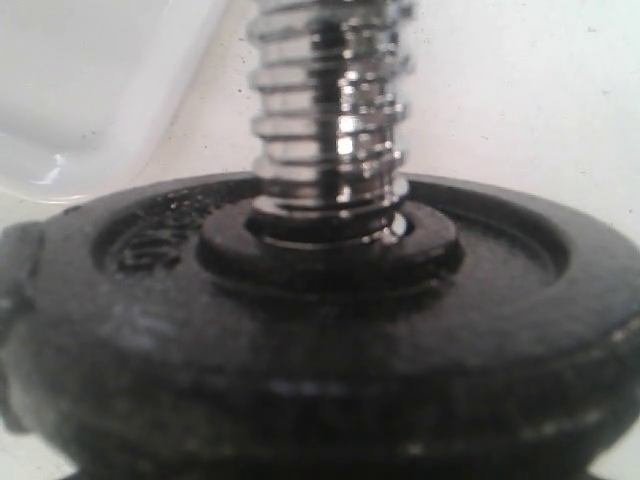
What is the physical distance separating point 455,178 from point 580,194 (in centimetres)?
5.9

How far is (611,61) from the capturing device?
22.7 cm

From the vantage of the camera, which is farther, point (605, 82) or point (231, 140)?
point (605, 82)

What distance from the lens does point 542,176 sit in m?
0.213

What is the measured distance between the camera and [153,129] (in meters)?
0.178

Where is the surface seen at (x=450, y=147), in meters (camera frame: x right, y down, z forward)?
(0.055, -0.029, 0.206)

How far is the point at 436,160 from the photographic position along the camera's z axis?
20.4cm

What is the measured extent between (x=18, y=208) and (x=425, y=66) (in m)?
0.165

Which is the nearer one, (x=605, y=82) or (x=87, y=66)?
(x=87, y=66)

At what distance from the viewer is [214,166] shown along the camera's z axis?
182mm

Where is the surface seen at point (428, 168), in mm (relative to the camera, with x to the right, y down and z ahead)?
(45, -20, 203)

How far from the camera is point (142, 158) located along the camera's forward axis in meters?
0.178

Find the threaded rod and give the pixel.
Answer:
(326,111)

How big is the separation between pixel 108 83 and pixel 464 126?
0.141 m

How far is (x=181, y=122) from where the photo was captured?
0.181 m

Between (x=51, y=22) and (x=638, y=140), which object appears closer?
(x=51, y=22)

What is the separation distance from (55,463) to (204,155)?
11.7 cm

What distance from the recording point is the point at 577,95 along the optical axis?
0.726 ft
